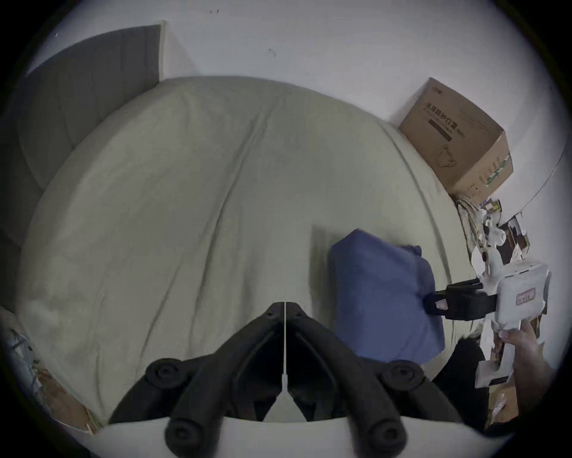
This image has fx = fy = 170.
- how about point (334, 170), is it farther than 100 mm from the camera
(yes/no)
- yes
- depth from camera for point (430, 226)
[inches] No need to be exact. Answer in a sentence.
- The camera sees point (430, 226) at a depth of 13 in.
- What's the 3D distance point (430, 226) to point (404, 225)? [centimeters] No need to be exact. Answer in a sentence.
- The 3D distance between point (430, 226) and point (404, 225) comes to 14 cm.
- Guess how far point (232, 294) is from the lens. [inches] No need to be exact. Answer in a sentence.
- The range from the camera to point (232, 294) is 6 in.
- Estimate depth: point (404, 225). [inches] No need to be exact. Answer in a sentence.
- The camera is separated from point (404, 225) by 11 in.
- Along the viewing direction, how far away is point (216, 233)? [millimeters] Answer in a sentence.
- The distance between the lens and point (216, 233) is 184 mm.
